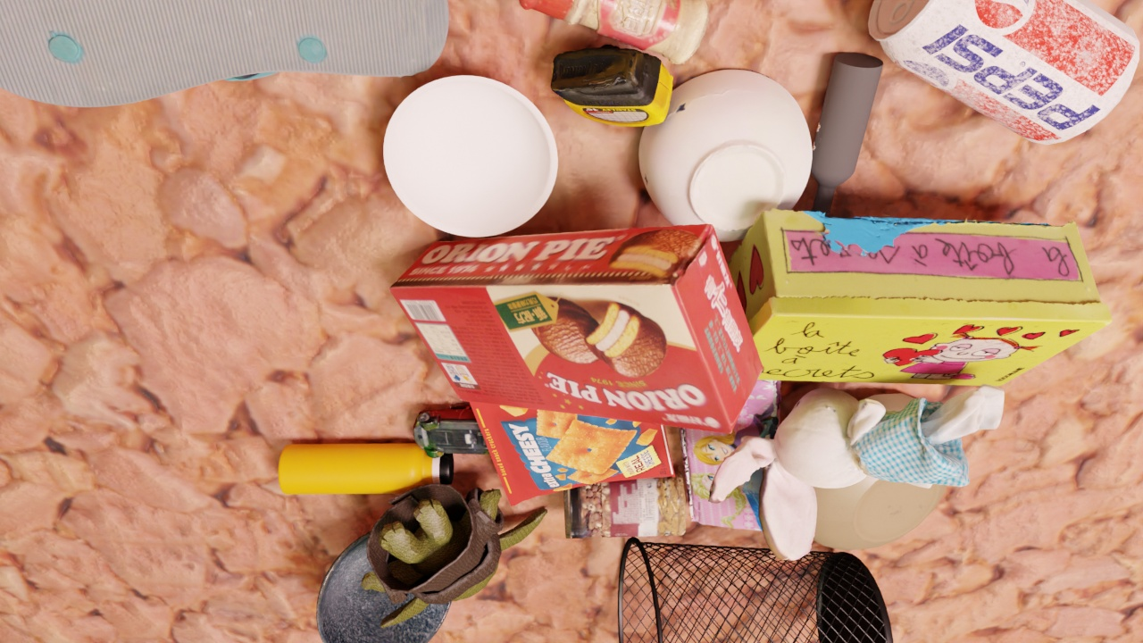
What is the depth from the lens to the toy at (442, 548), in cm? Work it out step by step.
Edge pixels: (360, 584), (547, 511)
Physical span across the view ≈ 17.5 cm
Apparent span = sqrt((547 - 360)^2 + (584 - 511)^2) = 201 px
Focal length ≈ 820 px
Depth = focal length * physical span / apparent span = 820 * 17.5 / 201 = 71.4 cm
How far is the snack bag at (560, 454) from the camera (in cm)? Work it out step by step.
Edge pixels: (490, 456), (661, 425)
Physical span across the view ≈ 14.1 cm
Apparent span = sqrt((661 - 490)^2 + (456 - 425)^2) = 174 px
Depth = focal length * physical span / apparent span = 820 * 14.1 / 174 = 66.4 cm
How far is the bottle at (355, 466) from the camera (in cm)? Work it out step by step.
Edge pixels: (277, 469), (453, 467)
Physical span across the view ≈ 15.2 cm
Apparent span = sqrt((453 - 277)^2 + (469 - 467)^2) = 176 px
Depth = focal length * physical span / apparent span = 820 * 15.2 / 176 = 70.8 cm
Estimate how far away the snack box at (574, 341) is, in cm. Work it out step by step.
Edge pixels: (420, 338), (746, 319)
Physical span across the view ≈ 21.6 cm
Apparent span = sqrt((746 - 420)^2 + (338 - 319)^2) = 327 px
Depth = focal length * physical span / apparent span = 820 * 21.6 / 327 = 54.2 cm
